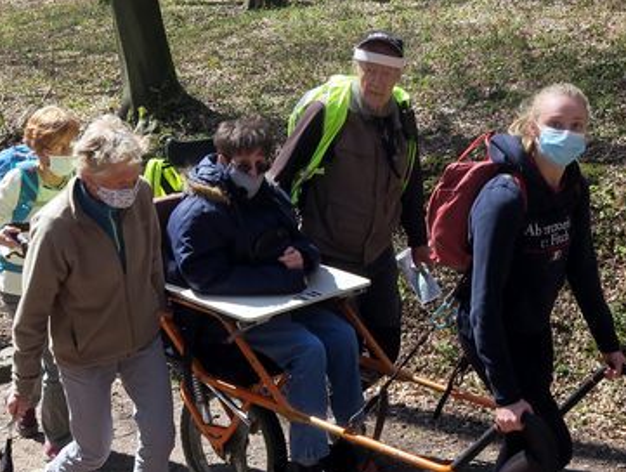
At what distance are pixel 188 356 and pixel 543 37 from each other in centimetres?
863

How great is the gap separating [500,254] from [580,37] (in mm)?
8832

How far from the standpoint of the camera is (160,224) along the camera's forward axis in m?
5.37

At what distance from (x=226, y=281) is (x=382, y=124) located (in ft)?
4.06

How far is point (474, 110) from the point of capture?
11.3 metres

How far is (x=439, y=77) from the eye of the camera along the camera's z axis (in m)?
12.4

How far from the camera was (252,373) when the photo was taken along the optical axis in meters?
5.31

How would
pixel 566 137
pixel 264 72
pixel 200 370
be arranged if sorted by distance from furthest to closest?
pixel 264 72 > pixel 200 370 > pixel 566 137

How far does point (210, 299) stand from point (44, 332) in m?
0.75

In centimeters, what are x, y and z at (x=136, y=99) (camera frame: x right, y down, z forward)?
(-200, -154, 1280)

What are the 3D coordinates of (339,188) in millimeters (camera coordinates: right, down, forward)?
(130, -240, 5758)

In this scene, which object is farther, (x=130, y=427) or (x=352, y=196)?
(x=130, y=427)

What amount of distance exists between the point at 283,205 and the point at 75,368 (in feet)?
3.97

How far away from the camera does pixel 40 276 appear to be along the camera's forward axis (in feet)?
15.4

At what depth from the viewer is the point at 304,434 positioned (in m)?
5.09

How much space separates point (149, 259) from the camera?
4.97 m

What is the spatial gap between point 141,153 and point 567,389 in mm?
4202

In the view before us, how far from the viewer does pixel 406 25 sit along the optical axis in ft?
49.1

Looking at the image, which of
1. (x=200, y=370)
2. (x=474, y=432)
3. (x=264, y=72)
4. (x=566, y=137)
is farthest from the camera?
(x=264, y=72)

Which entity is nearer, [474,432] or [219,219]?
[219,219]

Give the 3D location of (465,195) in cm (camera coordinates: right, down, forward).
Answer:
(62, -17, 465)

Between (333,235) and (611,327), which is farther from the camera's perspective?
(333,235)

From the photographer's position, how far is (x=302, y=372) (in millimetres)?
5094
